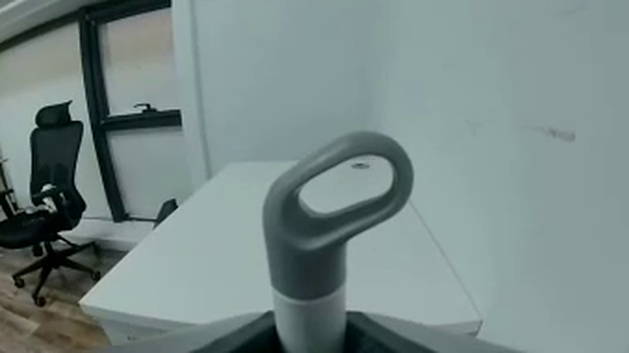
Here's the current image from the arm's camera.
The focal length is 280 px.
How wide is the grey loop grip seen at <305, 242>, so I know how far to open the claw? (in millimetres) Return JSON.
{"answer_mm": 27}

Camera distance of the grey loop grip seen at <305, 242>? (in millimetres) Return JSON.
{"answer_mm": 75}

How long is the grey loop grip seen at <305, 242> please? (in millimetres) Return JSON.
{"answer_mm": 54}

